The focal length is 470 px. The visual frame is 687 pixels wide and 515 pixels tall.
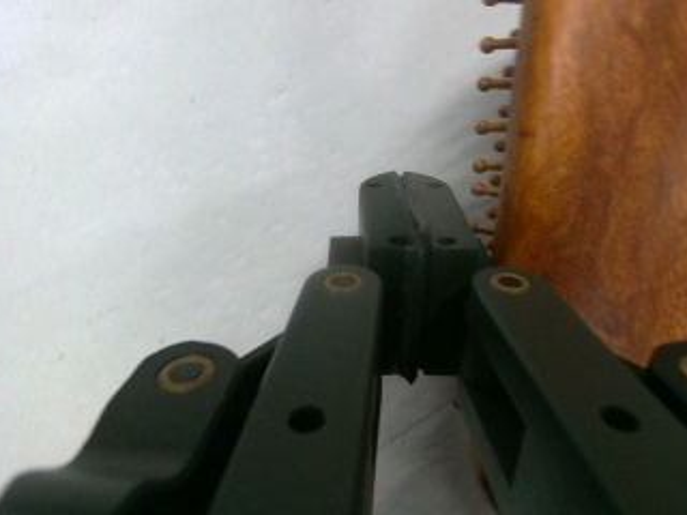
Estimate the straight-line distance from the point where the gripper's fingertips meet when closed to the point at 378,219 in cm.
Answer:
1.5

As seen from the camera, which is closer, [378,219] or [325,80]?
[378,219]

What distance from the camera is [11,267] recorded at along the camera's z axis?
12.5 cm

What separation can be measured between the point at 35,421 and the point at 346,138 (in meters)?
0.109

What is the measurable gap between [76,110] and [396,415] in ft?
0.377

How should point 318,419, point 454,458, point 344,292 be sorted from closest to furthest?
point 318,419 → point 344,292 → point 454,458

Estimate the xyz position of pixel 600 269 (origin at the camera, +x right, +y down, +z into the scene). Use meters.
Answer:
(0.050, 0.002, 0.087)

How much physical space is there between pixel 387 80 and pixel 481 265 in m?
0.062

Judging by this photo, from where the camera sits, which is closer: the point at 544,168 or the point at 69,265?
the point at 544,168

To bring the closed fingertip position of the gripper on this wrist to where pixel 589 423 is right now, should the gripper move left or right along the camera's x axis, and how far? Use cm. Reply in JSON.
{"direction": "right", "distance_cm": 1.7}

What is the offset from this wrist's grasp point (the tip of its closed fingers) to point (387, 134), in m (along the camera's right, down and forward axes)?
(0.001, -0.028, 0.014)

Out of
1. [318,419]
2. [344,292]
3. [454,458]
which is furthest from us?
[454,458]

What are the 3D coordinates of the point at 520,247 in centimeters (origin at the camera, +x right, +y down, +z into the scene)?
(3.5, -0.2, 8.9)

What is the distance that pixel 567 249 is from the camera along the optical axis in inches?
3.45

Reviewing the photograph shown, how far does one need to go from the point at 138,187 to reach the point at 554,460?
11.3 cm

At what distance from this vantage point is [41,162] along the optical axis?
0.125 metres

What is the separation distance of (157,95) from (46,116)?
2.9cm

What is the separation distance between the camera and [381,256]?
8.5cm

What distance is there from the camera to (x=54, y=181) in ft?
0.409

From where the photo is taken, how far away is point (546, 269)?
8.9 centimetres

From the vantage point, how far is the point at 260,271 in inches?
4.82

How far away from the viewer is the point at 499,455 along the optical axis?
0.071m

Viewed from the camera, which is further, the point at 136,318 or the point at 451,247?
the point at 136,318

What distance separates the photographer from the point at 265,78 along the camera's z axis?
0.123 m

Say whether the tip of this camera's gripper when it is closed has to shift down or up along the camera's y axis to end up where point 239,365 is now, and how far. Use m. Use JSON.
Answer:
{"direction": "down", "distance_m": 0.020}

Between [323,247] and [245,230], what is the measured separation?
0.067 feet

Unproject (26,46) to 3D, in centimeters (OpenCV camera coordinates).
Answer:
(-8.2, -5.5, 12.5)
